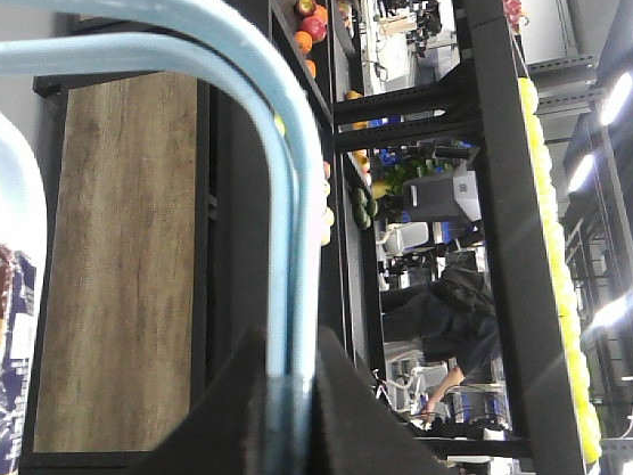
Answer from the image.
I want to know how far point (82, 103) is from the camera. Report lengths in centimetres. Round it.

154

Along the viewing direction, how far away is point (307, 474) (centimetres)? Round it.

10

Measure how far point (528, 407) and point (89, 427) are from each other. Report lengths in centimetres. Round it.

101

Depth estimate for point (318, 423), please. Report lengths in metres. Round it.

0.09

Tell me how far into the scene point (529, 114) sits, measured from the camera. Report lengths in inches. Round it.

60

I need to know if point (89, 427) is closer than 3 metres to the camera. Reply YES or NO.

YES

